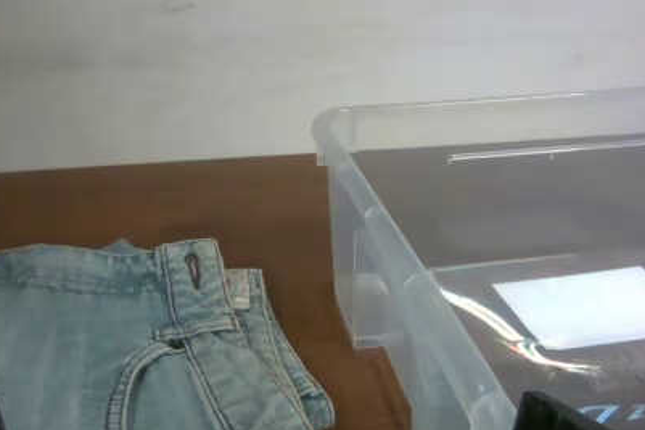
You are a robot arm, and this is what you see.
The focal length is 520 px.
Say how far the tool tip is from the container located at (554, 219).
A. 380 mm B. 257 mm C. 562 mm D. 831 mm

A

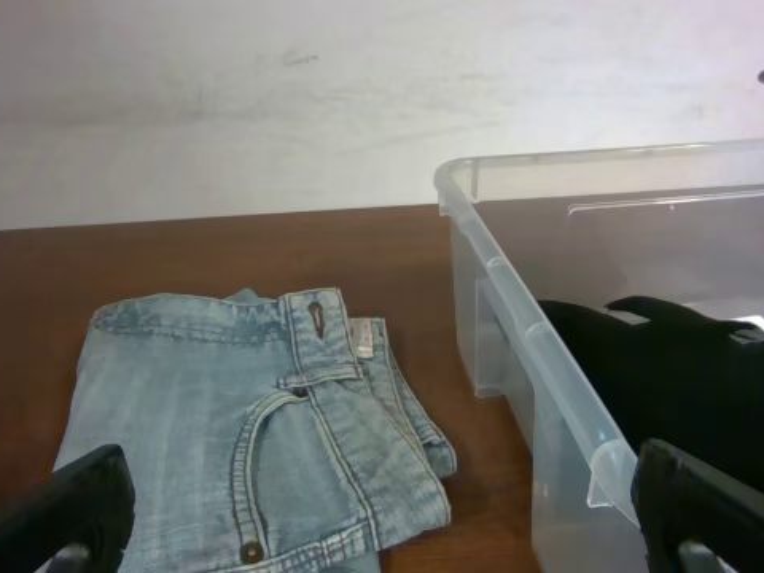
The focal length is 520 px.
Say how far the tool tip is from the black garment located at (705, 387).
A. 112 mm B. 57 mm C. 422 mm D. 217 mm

D

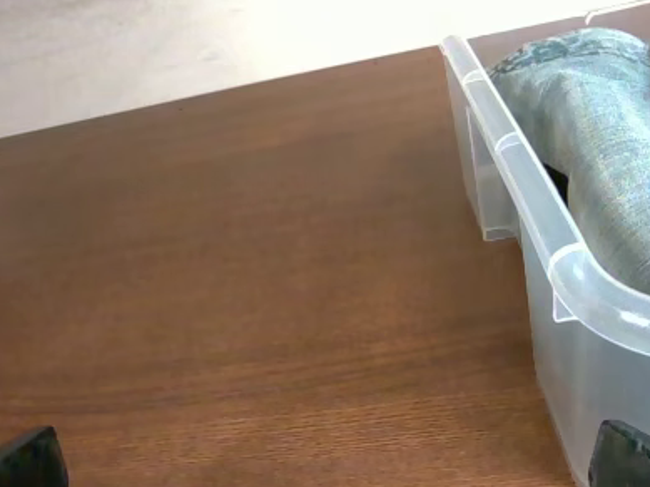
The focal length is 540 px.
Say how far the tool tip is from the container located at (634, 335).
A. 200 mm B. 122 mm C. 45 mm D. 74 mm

D

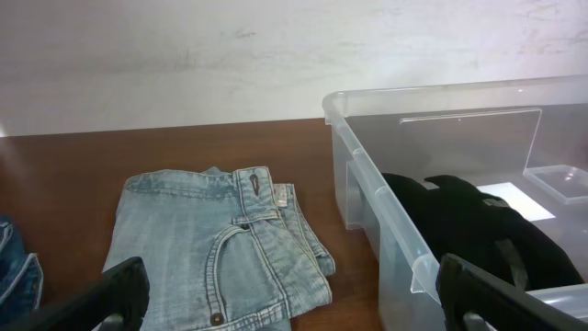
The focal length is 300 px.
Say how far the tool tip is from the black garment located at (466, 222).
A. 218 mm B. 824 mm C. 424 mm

A

